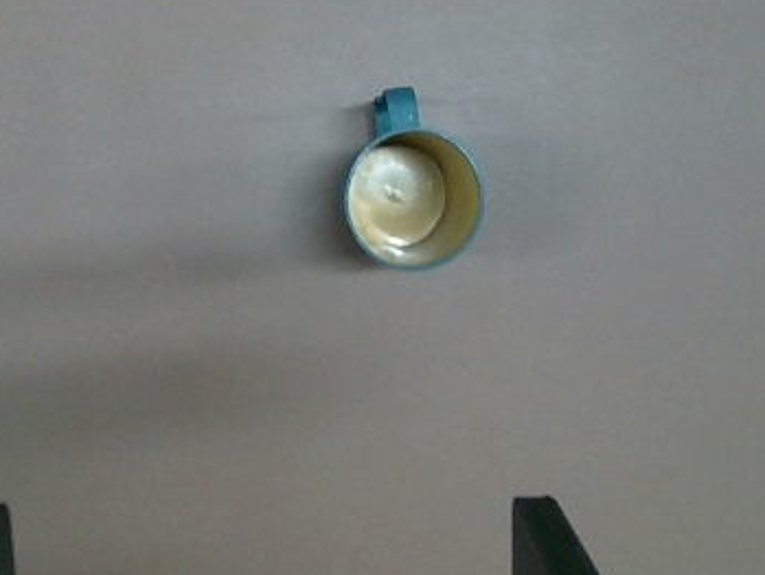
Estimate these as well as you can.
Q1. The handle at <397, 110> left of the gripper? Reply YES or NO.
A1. NO

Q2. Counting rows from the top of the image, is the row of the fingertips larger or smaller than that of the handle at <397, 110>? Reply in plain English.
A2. The row number is larger for the fingertips.

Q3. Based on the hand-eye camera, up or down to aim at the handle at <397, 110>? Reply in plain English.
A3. Per the wrist feed, pointing the jaws at the handle at <397, 110> needs a move up.

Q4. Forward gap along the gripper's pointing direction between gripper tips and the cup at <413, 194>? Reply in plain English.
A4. The cup at <413, 194> lies ahead of the gripper tips, along the gripper axis, by 423 mm.

